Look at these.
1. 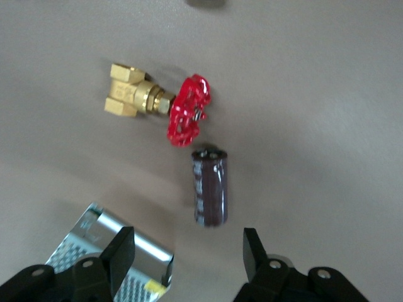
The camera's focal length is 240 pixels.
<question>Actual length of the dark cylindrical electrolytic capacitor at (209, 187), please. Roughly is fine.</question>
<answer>7 cm</answer>
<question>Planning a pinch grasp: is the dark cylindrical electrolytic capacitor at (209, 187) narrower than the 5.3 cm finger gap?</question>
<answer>yes</answer>
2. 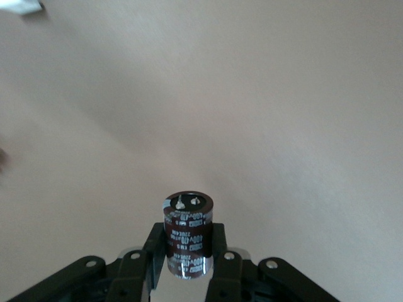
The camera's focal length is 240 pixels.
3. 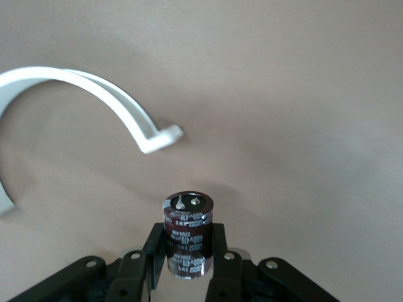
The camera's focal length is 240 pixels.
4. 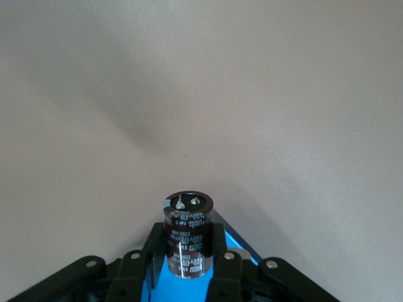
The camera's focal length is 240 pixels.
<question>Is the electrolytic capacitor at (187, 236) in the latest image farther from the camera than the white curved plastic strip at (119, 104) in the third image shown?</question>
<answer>no</answer>
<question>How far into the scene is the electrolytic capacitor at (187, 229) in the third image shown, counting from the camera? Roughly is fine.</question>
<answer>13 cm</answer>
